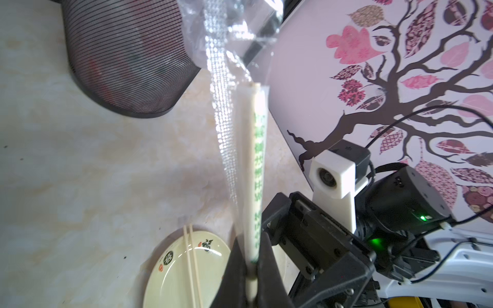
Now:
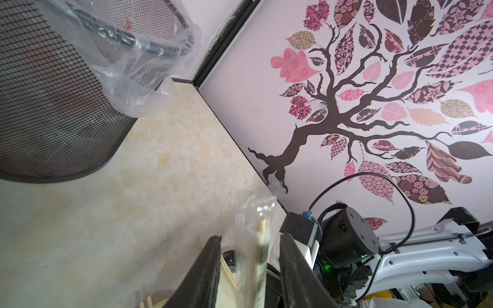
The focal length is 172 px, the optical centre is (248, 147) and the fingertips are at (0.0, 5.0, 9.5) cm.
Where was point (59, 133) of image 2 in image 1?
[143, 69]
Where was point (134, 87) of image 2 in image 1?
[204, 32]
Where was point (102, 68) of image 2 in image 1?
[185, 4]
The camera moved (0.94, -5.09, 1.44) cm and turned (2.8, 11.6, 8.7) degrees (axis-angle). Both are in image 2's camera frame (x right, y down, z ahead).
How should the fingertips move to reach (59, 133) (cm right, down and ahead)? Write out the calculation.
Same point in image 1: (143, 69)
Lens distortion: small, but non-square pixels can throw off triangulation
Estimated depth ≈ 20.0 cm
Right of the camera = (x - centre x) · depth / focal length = (59 - 248) · 20.0 / 172 = -22.0 cm
Down from the camera = (y - centre y) · depth / focal length = (133 - 147) · 20.0 / 172 = -1.6 cm
Offset = (right, down, depth) - fingertips = (-22.0, -1.6, 20.0) - (0.0, 5.0, 9.5) = (-22.0, -6.6, 10.5) cm
Would the fingertips close on that exact spot? no
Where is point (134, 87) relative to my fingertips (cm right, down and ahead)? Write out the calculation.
Same point in image 1: (204, 32)
Lens distortion: small, but non-square pixels can throw off triangulation
Estimated depth ≈ 18.8 cm
Right of the camera ≈ -12.4 cm
Down from the camera ≈ -6.2 cm
Offset = (right, down, depth) - fingertips = (-12.4, -6.2, 18.8) - (0.0, 5.0, 9.5) = (-12.4, -11.2, 9.3) cm
Would the fingertips close on that exact spot? no
